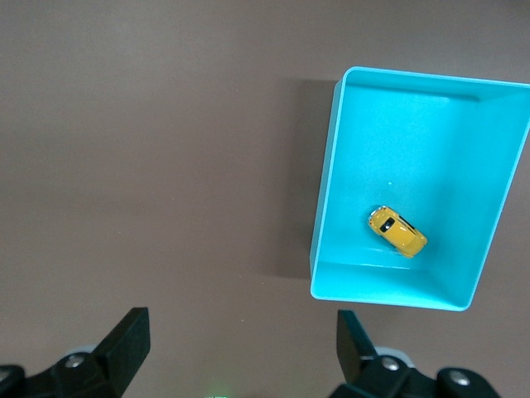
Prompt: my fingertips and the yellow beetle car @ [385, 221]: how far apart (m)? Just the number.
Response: 0.398

